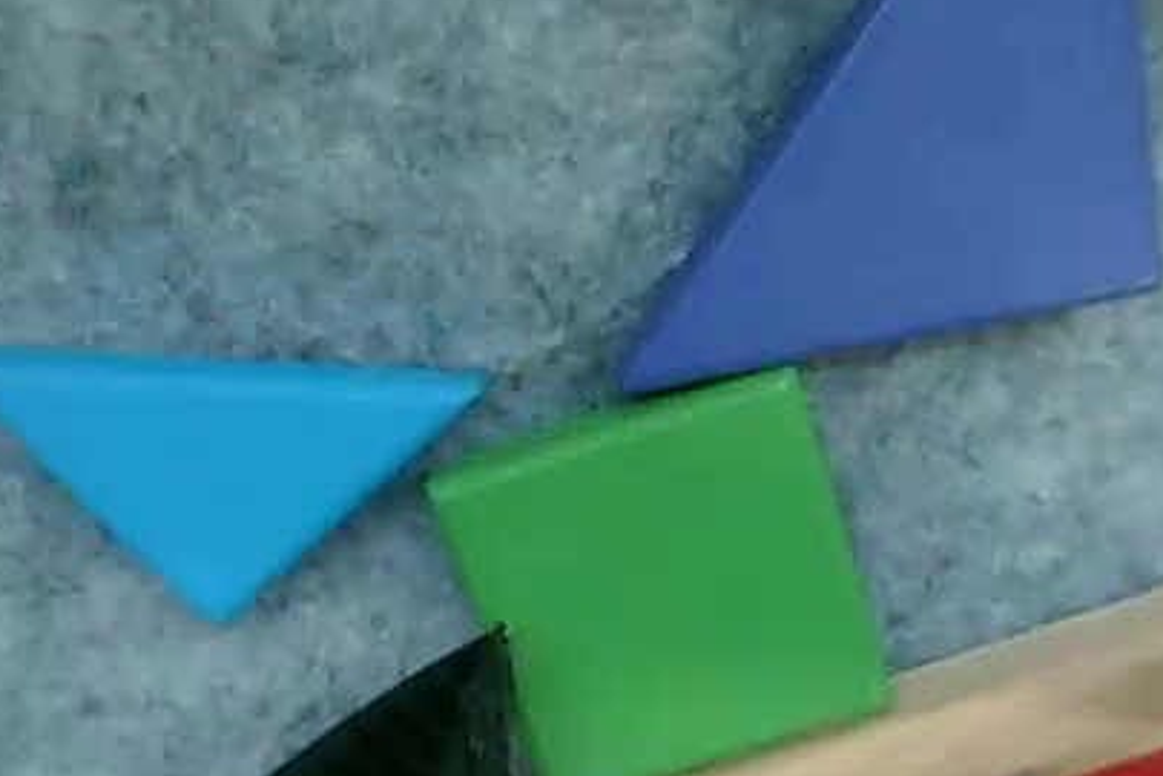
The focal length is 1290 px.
range the light blue triangle at column 222, row 458 to the dark blue triangle at column 951, row 139 (centimeters) = 7.0
the green square physical width (centimeters) = 3.3
